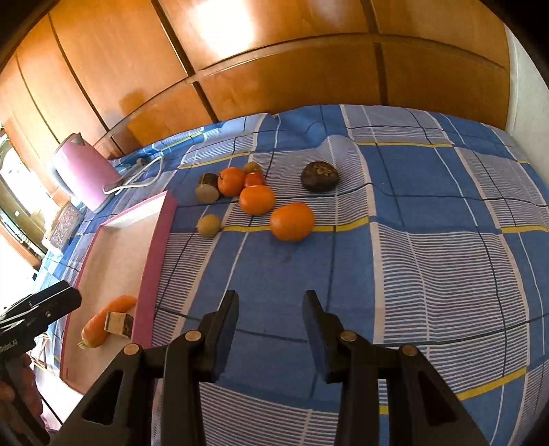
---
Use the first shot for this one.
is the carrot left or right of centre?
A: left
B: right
A
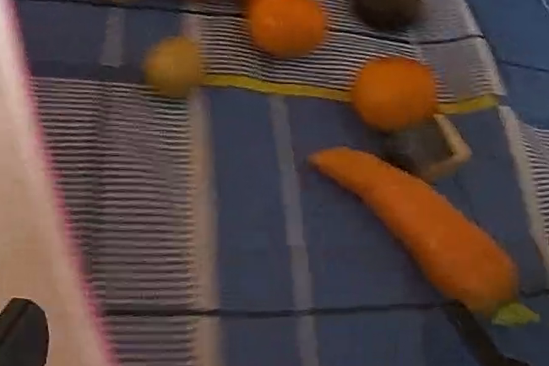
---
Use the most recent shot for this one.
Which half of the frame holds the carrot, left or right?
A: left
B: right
B
